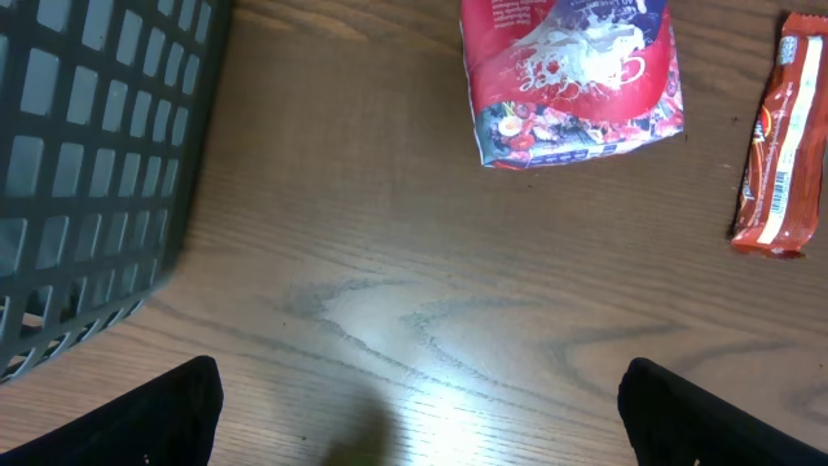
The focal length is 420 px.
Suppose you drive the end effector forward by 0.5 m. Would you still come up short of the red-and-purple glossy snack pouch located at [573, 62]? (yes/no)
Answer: No.
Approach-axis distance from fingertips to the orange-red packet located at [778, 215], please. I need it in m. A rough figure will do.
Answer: 0.22 m.
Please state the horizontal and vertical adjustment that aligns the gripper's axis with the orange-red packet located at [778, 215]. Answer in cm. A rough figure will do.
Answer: Right: 27 cm, then down: 5 cm.
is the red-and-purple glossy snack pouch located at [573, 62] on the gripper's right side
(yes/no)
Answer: Yes.
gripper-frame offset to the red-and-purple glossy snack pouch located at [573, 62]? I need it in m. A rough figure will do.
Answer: Right: 0.10 m, then up: 0.05 m, then forward: 0.21 m.
